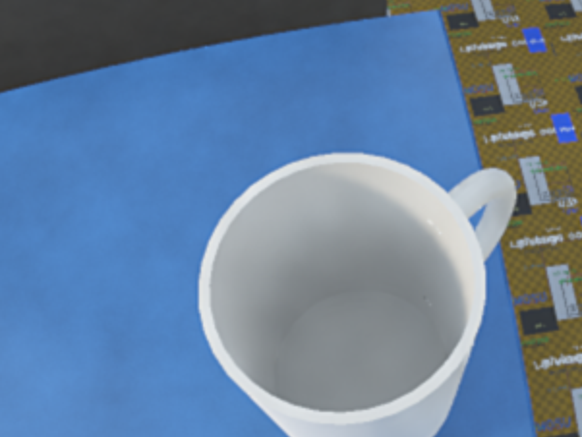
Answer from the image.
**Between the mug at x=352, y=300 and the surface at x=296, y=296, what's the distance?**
1.2 inches

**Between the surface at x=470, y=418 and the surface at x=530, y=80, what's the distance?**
39.1 inches

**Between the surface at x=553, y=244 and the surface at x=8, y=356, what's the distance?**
34.8 inches

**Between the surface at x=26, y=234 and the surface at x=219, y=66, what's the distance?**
5.2 inches

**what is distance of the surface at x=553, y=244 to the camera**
40.7 inches

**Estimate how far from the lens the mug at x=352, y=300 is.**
12.0 inches

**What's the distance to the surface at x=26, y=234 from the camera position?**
13.8 inches

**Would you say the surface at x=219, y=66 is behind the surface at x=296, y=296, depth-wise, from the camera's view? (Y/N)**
Y

